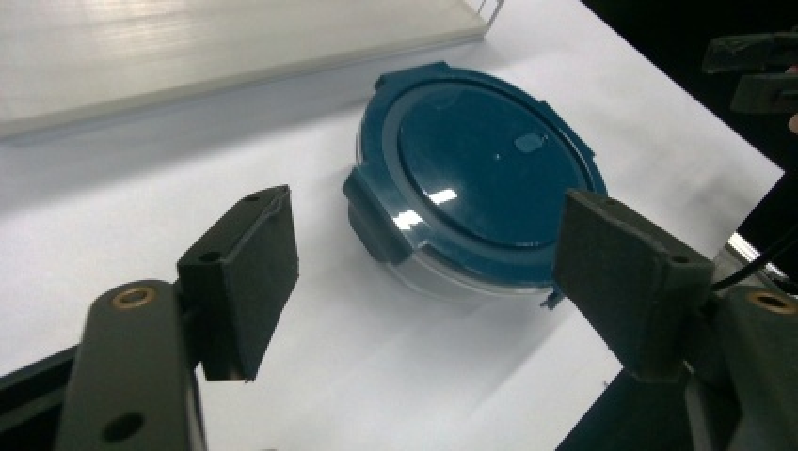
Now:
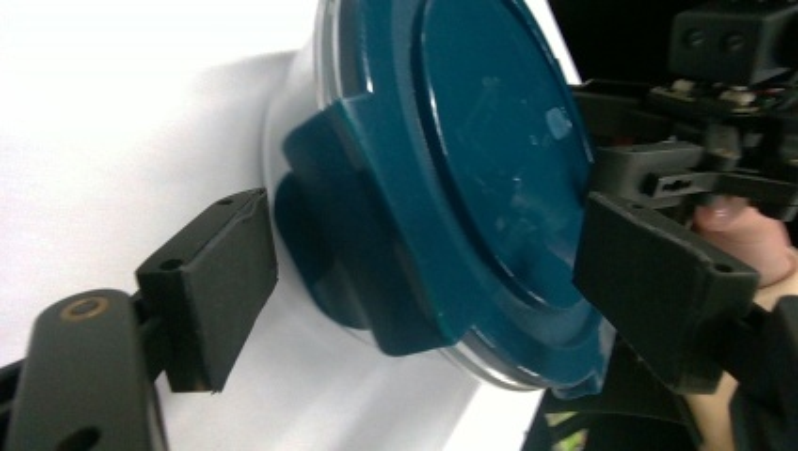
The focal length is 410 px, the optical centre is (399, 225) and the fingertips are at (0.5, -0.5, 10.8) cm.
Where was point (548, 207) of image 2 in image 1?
[508, 194]
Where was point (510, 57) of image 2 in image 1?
[480, 120]
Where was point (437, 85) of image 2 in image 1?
[413, 150]
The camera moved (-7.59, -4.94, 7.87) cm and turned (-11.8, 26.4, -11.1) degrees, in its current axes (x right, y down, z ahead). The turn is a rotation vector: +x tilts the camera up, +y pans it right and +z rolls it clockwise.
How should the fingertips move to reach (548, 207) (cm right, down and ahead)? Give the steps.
In image 1: (508, 194)
Lens distortion: small
Without the rotation = (508, 194) rotated by (11.8, -26.4, 11.1) degrees = (329, 110)
Disparity in x = 329 - 548 = -219 px
Pixels from centre = 329 - 399 = -70 px
Depth = (focal length * move right - pixels from centre * move ahead) / disparity = (410 * (-7.59) - (-70) * 7.87) / (-219) = (-3111.9 - (-550.9)) / (-219) = -2561 / (-219) = 11.7 cm
Right of the camera = (x - centre x) * depth / focal length = (548 - 399) * 11.7 / 410 = 4.3 cm
Down from the camera = (y - centre y) * depth / focal length = (207 - 225) * 11.7 / 410 = -0.5 cm
Offset = (right, down, depth) - fingertips = (4.3, -0.5, 11.7) - (0.5, -0.5, 10.8) = (3.8, 0.0, 0.9) cm
Between the fingers? maybe
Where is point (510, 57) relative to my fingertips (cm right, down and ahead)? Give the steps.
In image 1: (480, 120)
Lens distortion: small
Without the rotation = (480, 120) rotated by (11.8, -26.4, 11.1) degrees = (316, 22)
Disparity in x = 316 - 510 = -194 px
Pixels from centre = 316 - 399 = -83 px
Depth = (focal length * move right - pixels from centre * move ahead) / disparity = (410 * (-7.59) - (-83) * 7.87) / (-194) = (-3111.9 - (-653.21)) / (-194) = -2458.69 / (-194) = 12.7 cm
Right of the camera = (x - centre x) * depth / focal length = (510 - 399) * 12.7 / 410 = 3.4 cm
Down from the camera = (y - centre y) * depth / focal length = (57 - 225) * 12.7 / 410 = -5.2 cm
Offset = (right, down, depth) - fingertips = (3.4, -5.2, 12.7) - (0.5, -0.5, 10.8) = (2.9, -4.7, 1.9) cm
Between the fingers? no
